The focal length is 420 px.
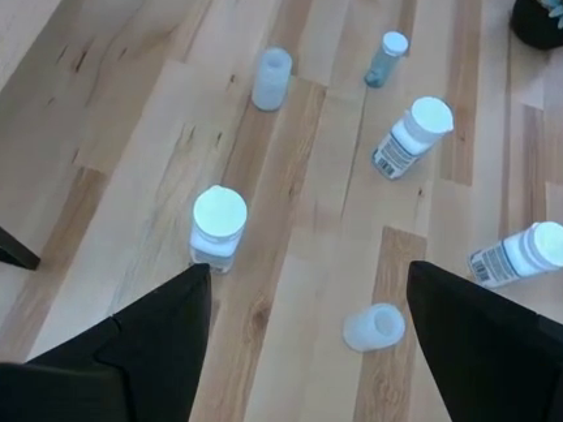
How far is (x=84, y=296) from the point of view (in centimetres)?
34.5

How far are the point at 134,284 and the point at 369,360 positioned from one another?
0.697 feet

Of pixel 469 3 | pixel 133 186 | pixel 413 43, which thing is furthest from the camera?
pixel 469 3

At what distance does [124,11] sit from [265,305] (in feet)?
1.175

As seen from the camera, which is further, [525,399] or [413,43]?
[413,43]

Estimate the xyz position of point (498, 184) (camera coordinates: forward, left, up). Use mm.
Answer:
(464, -236, 29)

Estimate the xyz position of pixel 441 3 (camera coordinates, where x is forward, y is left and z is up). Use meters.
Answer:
(0.562, -0.212, 0.277)

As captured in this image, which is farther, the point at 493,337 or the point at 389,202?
the point at 389,202

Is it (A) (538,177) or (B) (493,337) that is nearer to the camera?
(B) (493,337)

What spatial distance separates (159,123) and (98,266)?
153 millimetres

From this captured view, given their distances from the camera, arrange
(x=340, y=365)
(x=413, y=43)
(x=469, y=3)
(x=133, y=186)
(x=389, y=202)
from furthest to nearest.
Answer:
(x=469, y=3) → (x=413, y=43) → (x=389, y=202) → (x=133, y=186) → (x=340, y=365)

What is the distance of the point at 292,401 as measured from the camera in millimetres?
345

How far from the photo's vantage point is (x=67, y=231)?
36.2 centimetres

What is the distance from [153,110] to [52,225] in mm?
148

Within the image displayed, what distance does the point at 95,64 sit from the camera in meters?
0.431

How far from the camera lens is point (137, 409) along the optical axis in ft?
0.205

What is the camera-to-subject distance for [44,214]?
1.193 feet

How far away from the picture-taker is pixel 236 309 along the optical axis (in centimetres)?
36.4

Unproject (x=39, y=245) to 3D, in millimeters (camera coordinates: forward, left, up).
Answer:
(354, 207, -30)

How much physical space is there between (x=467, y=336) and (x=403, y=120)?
1.098ft

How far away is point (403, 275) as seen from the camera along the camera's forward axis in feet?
1.324

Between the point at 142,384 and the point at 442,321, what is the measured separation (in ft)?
0.198

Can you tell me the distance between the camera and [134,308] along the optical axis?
0.255ft
